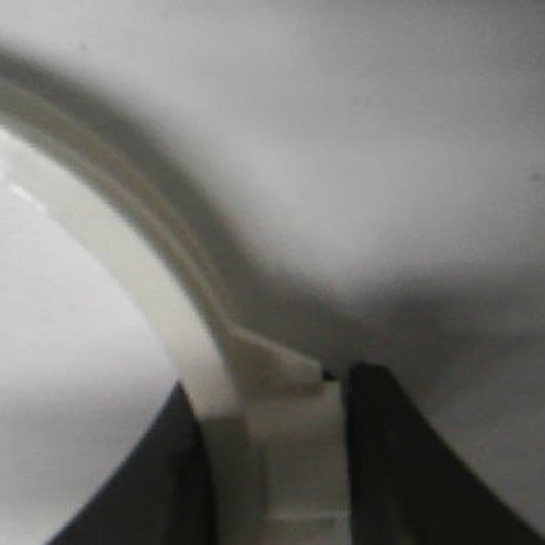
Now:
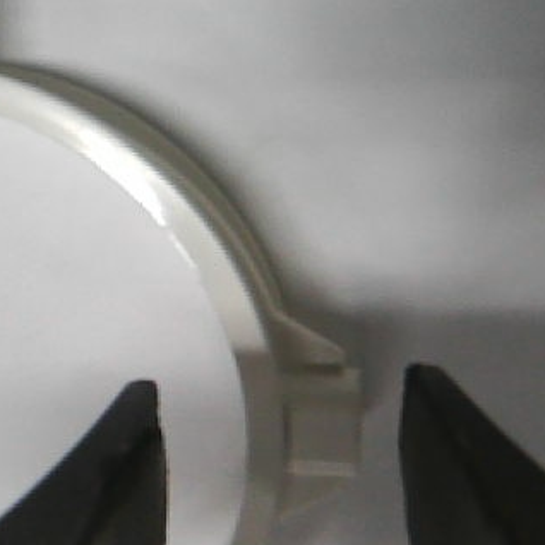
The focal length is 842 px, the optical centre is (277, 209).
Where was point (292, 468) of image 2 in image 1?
moved
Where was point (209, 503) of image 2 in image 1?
out of view
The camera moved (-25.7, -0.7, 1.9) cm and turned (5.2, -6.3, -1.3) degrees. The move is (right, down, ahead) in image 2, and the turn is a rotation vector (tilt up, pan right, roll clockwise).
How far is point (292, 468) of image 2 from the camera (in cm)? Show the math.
Match in image 1: it moved, so can't triangulate
Estimated depth ≈ 13.1 cm
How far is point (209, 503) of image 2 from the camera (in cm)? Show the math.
Match in image 1: out of view, so can't triangulate
Estimated depth ≈ 15.1 cm
